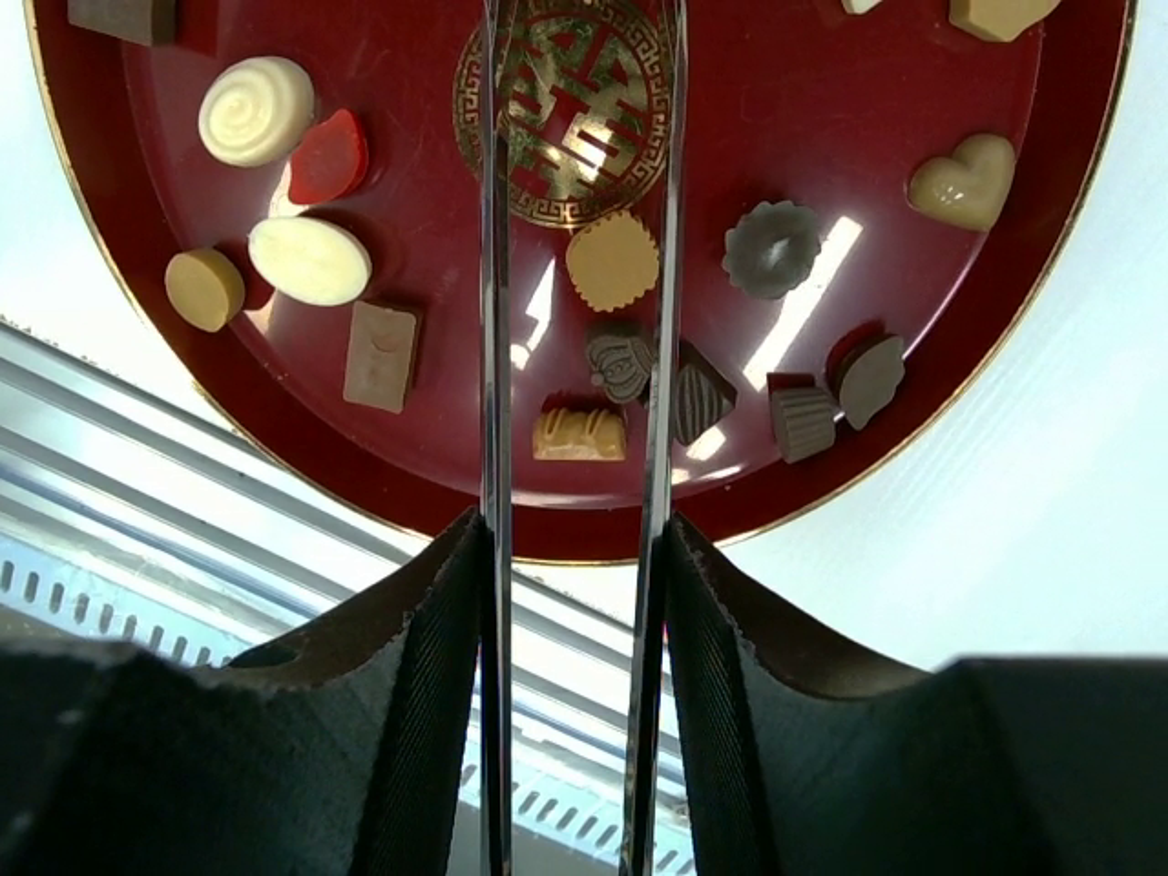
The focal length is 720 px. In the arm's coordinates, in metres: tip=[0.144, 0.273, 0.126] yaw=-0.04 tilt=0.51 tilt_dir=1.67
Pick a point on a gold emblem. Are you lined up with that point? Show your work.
Gold emblem: at (581, 83)
Spot straight below the gripper: (601, 386)
Offset right in the picture ~ -0.008 m
Offset up in the picture ~ 0.092 m
Picture right, in the arm's axes = (cos(yaw), sin(yaw)) = (cos(-0.04), sin(-0.04)) = (0.999, -0.040)
Picture up, in the arm's axes = (-sin(yaw), cos(yaw)) = (0.040, 0.999)
Move = offset right * picture right + offset up * picture up = -0.008 * (0.999, -0.040) + 0.092 * (0.040, 0.999) = (-0.004, 0.092) m
New position = tip + move = (0.144, 0.273) + (-0.004, 0.092) = (0.140, 0.365) m
Distance to move = sqrt((-0.004)**2 + 0.092**2) = 0.092 m
Lined up (within 0.02 m)? 0.092 >= 0.02, so no
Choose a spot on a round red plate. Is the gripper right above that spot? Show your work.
Round red plate: at (822, 104)
Spot straight below the gripper: (601, 386)
Offset right in the picture ~ 0.066 m
Offset up in the picture ~ 0.087 m
Picture right, in the arm's axes = (cos(yaw), sin(yaw)) = (cos(-0.04), sin(-0.04)) = (0.999, -0.040)
Picture up, in the arm's axes = (-sin(yaw), cos(yaw)) = (0.040, 0.999)
Move = offset right * picture right + offset up * picture up = 0.066 * (0.999, -0.040) + 0.087 * (0.040, 0.999) = (0.069, 0.084) m
New position = tip + move = (0.144, 0.273) + (0.069, 0.084) = (0.213, 0.357) m
Distance to move = sqrt(0.069**2 + 0.084**2) = 0.109 m
Lined up (within 0.02 m)? 0.109 >= 0.02, so no
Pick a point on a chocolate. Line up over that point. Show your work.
Chocolate: at (384, 333)
Spot straight below the gripper: (601, 386)
Offset right in the picture ~ -0.072 m
Offset up in the picture ~ 0.016 m
Picture right, in the arm's axes = (cos(yaw), sin(yaw)) = (cos(-0.04), sin(-0.04)) = (0.999, -0.040)
Picture up, in the arm's axes = (-sin(yaw), cos(yaw)) = (0.040, 0.999)
Move = offset right * picture right + offset up * picture up = -0.072 * (0.999, -0.040) + 0.016 * (0.040, 0.999) = (-0.071, 0.019) m
New position = tip + move = (0.144, 0.273) + (-0.071, 0.019) = (0.073, 0.292) m
Distance to move = sqrt((-0.071)**2 + 0.019**2) = 0.073 m
Lined up already (within 0.02 m)? 0.073 >= 0.02, so no
